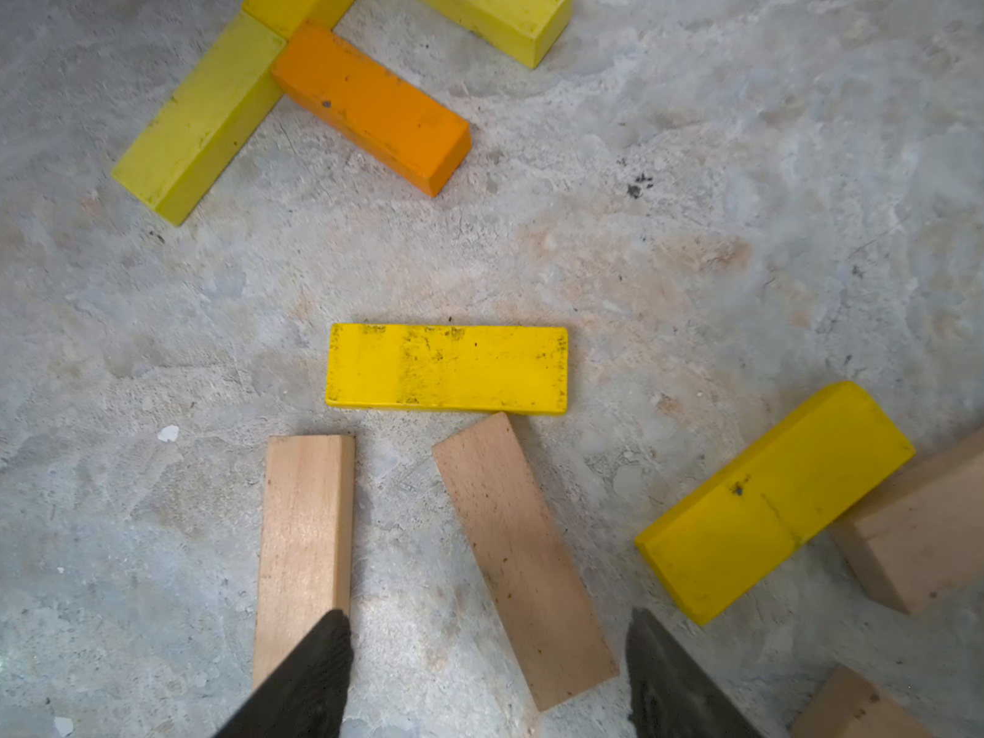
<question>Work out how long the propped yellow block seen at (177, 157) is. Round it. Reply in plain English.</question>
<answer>Based on the photo, the length of the propped yellow block seen at (177, 157) is estimated at 0.09 meters.</answer>
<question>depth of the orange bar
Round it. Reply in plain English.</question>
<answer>The orange bar is at a depth of 0.17 meters.</answer>
